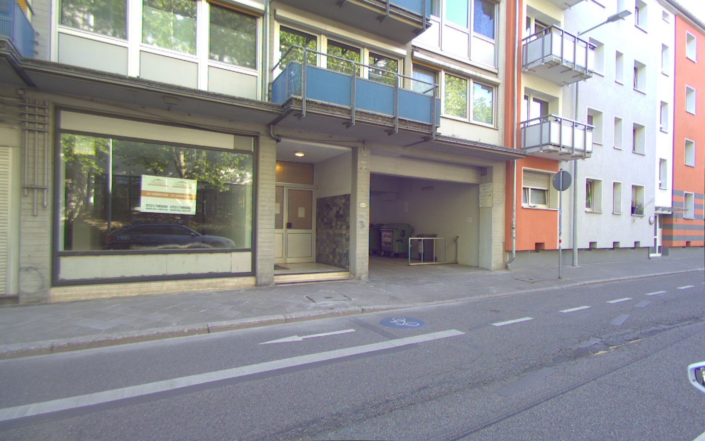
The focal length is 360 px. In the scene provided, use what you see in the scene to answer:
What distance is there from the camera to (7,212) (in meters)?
6.11

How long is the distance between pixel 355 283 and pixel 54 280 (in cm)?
583

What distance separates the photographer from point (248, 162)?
868 centimetres

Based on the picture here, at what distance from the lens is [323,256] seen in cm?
1152

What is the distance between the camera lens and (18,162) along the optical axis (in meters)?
6.07

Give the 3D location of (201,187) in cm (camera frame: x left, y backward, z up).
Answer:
(697, -1635, 157)

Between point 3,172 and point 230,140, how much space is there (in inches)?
149

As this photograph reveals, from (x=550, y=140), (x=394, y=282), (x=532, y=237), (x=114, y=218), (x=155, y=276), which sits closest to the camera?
(x=155, y=276)

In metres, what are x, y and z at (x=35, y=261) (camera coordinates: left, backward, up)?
(5.51, -6.23, -0.63)

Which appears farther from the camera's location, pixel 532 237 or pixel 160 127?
pixel 532 237

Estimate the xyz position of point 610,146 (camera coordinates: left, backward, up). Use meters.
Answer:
(-11.11, -15.73, 3.21)

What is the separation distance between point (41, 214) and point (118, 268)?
1483 millimetres

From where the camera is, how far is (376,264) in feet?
39.1

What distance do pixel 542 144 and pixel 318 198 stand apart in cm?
739

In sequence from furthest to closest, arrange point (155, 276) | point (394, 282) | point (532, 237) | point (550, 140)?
point (532, 237) → point (550, 140) → point (394, 282) → point (155, 276)

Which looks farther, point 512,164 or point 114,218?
point 114,218

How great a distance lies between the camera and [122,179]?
16991mm

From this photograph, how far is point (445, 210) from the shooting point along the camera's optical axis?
14.1 meters

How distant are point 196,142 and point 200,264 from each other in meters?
2.47

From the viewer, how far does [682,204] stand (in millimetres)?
20241

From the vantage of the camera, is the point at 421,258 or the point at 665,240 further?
the point at 665,240

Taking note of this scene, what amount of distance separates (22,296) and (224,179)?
586 cm

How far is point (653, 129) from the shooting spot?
17.9 meters
